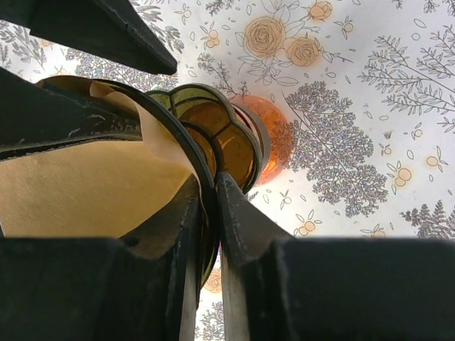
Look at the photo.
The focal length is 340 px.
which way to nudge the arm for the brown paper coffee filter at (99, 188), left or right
It's left for the brown paper coffee filter at (99, 188).

